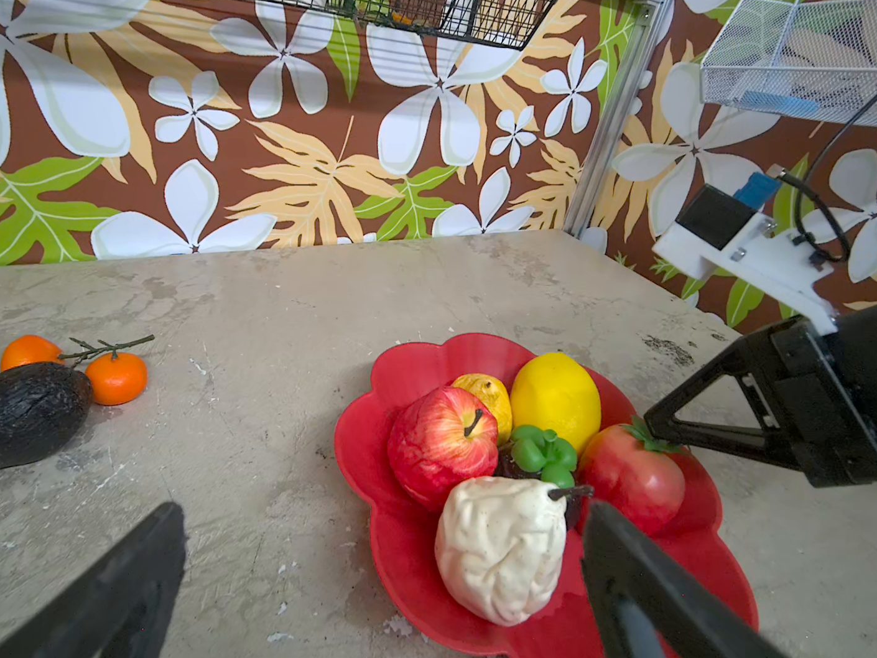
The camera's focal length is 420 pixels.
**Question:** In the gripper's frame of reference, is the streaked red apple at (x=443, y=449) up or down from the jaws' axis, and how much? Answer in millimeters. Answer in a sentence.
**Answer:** For the arm to point straight at the streaked red apple at (x=443, y=449), its up/down shift in the gripper frame is 104 mm down.

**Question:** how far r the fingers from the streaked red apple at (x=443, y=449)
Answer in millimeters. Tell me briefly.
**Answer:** roughly 165 mm

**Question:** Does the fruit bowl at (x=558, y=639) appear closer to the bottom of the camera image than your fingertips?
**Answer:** Yes.

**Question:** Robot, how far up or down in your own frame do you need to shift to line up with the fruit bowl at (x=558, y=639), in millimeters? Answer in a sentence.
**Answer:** Nudge it 167 mm down.

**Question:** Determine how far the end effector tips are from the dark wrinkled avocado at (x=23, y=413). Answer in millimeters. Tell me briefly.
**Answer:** My estimate: 276 mm.

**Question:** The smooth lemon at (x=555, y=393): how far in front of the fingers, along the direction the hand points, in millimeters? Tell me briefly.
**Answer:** 188 mm ahead.

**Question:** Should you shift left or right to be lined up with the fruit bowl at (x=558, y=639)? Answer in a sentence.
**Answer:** The answer is right.

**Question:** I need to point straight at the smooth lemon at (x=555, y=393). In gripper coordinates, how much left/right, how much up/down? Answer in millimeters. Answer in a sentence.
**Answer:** In the gripper frame, pointing the fingers straight at the smooth lemon at (x=555, y=393) calls for a shift of 132 mm to the right and 118 mm down.

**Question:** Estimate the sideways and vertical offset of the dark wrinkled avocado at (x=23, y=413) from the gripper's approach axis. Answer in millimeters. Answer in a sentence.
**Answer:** Go 219 mm to the left and 90 mm down.

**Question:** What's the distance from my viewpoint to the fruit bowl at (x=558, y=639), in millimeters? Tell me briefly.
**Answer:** Approximately 223 mm.

